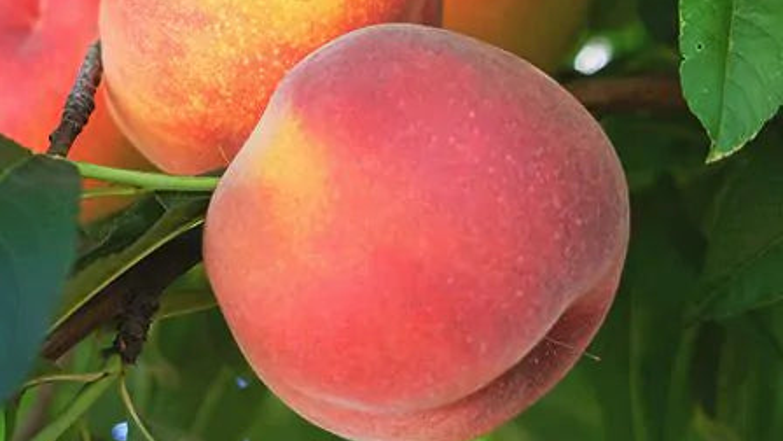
The picture puts the fruit cluster at (324, 119) at a depth of 45.7 centimetres.
Weighing the spot at pixel (726, 384) against the peach at (418, 238) for camera distance, the nearer is the peach at (418, 238).
From the lens, the spot at pixel (691, 228) is about 63.4 centimetres away.
In camera coordinates, the spot at pixel (226, 433) has a depth of 66.3 centimetres.
The spot at pixel (308, 161) sits 45.4 centimetres from the camera.
The distance from the fruit cluster at (324, 119) to the peach at (418, 238) is 2.9 centimetres.
